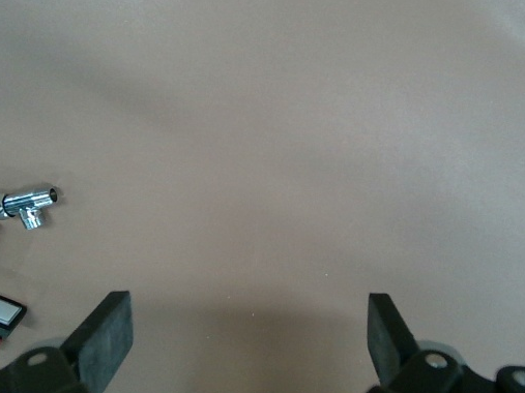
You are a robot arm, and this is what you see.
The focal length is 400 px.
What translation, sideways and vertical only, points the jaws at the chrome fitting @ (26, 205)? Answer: 0.235 m left; 0.001 m up
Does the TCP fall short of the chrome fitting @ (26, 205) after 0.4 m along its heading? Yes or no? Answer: no
